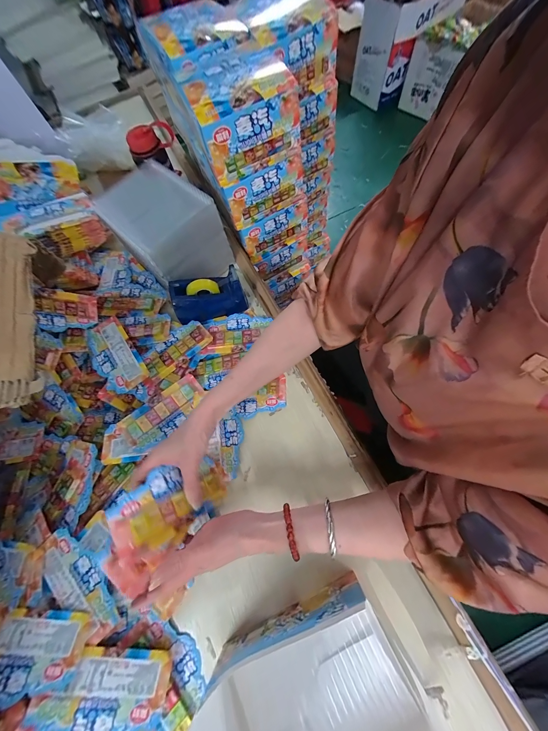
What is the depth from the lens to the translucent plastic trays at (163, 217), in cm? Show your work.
Edge pixels: (129, 173), (222, 276)
Real span across the view ≈ 26.8 cm
Span in pixels = √((222 − 129)² + (276 − 173)²) = 139 px
Focal length ≈ 260 px
Depth = focal length × real span ÷ span in pixels = 260 × 26.8 ÷ 139 = 50.1 cm
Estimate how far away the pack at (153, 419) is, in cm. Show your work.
Edge pixels: (102, 459), (203, 390)
Real span across the view ≈ 20.5 cm
Span in pixels = √((203 − 102)² + (459 − 390)²) = 122 px
Depth = focal length × real span ÷ span in pixels = 260 × 20.5 ÷ 122 = 43.7 cm
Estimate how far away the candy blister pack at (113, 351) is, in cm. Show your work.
Edge pixels: (95, 326), (134, 389)
Real span across the view ≈ 13.6 cm
Span in pixels = √((134 − 95)² + (389 − 326)²) = 74 px
Depth = focal length × real span ÷ span in pixels = 260 × 13.6 ÷ 74 = 47.8 cm
